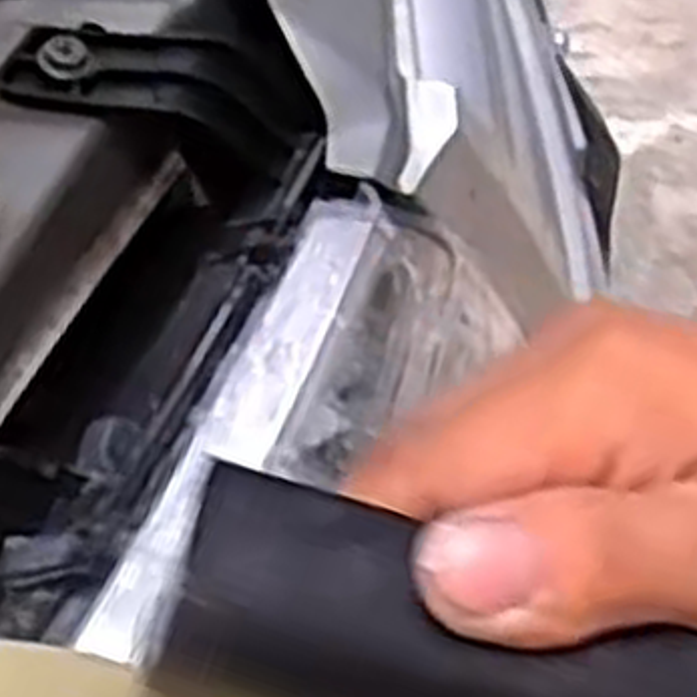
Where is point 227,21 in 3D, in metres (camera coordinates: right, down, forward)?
(-0.035, -0.096, 0.451)

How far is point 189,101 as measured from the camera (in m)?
0.408

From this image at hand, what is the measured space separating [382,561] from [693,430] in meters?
0.059

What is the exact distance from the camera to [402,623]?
0.255 meters

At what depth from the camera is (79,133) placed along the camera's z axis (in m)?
0.395

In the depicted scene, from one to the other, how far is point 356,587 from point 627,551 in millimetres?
46

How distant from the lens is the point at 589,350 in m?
0.271

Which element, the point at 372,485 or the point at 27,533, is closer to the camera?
the point at 372,485

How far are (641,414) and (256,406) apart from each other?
5.03 inches

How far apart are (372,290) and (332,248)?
0.055 ft

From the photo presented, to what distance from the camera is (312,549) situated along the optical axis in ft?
0.837

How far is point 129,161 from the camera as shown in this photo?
41.4cm

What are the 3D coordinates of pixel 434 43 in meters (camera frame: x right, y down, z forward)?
(0.046, -0.164, 0.808)

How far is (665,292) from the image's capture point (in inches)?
67.69

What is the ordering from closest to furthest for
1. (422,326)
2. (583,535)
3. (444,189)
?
(583,535) → (422,326) → (444,189)

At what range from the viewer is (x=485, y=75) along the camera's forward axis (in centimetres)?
82.2

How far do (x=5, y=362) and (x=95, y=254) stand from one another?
1.73 inches

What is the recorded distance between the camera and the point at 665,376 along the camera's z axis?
0.267 metres

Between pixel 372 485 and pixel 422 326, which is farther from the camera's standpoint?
pixel 422 326

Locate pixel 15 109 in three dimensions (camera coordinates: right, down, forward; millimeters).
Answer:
(-83, -60, 392)

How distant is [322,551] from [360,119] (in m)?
0.215

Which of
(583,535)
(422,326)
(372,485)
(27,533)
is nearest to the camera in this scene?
(583,535)
